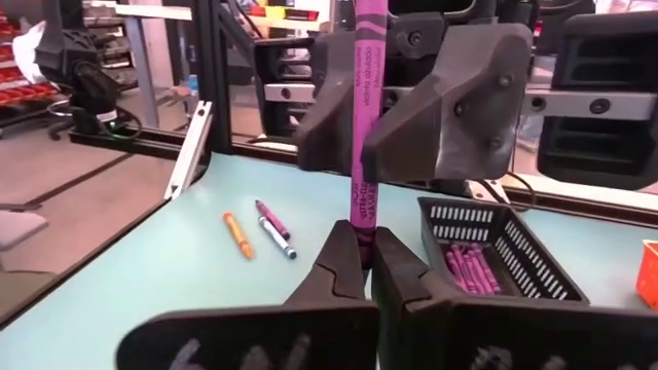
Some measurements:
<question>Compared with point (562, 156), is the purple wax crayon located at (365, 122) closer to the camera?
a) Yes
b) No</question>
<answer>a</answer>
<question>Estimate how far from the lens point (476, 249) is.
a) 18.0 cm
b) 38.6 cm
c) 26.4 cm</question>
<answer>b</answer>
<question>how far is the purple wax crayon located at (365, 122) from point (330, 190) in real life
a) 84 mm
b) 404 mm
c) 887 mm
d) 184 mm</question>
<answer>b</answer>
